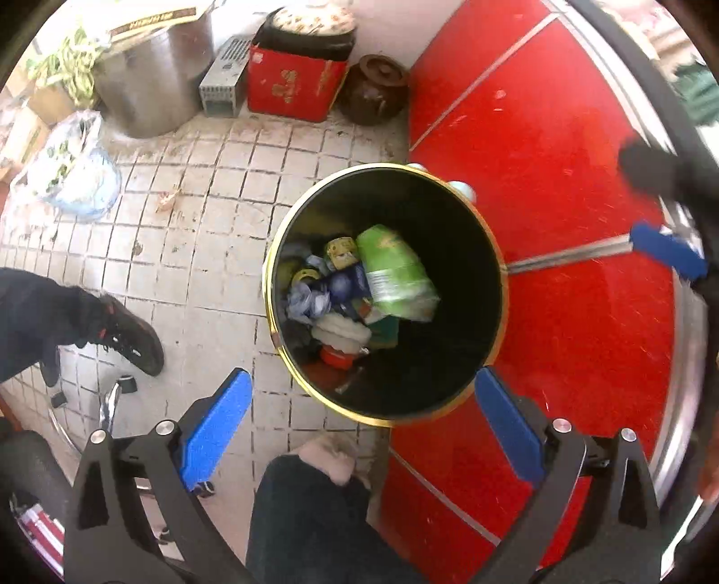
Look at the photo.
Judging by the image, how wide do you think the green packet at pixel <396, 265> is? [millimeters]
Roughly 70mm.
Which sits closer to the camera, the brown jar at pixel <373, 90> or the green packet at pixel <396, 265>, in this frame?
It looks like the green packet is nearer.
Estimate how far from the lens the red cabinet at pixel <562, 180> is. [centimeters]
Looks like 25.1cm.
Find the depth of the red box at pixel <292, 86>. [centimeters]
Close to 58.3cm.
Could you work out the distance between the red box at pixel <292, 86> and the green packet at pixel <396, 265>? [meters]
I get 0.635m.
